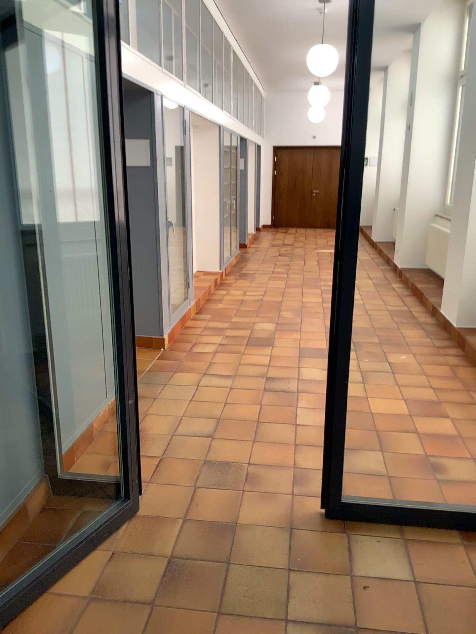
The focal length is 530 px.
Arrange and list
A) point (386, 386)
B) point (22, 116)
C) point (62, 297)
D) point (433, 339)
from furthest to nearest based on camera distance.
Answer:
point (433, 339)
point (386, 386)
point (62, 297)
point (22, 116)

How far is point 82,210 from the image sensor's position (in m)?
2.82

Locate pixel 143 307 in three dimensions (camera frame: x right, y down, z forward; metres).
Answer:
(-0.84, -0.03, 4.73)

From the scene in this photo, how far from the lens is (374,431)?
10.6 feet

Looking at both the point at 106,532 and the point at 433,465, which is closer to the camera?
the point at 106,532

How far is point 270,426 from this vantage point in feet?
10.8

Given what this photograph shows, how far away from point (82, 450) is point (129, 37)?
8.57 ft

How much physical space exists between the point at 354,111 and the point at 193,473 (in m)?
1.93

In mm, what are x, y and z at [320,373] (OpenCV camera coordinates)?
(639, 494, 4066)

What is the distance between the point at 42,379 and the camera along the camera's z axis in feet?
7.98

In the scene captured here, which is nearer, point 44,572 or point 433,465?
point 44,572

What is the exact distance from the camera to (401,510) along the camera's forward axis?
2.38 m

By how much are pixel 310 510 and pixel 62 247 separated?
1767 millimetres

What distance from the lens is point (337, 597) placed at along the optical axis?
2.00 metres

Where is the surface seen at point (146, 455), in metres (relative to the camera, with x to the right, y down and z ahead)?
(-0.51, 0.82, 2.97)

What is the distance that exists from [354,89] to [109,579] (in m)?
2.10

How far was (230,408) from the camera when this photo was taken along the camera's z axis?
11.6 ft

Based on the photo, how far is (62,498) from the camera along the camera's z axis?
2613mm

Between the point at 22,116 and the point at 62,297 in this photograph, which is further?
the point at 62,297

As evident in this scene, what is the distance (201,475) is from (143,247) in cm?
241

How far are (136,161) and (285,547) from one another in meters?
3.30

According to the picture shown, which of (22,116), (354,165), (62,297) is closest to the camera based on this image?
(354,165)

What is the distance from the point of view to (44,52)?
2.44 metres
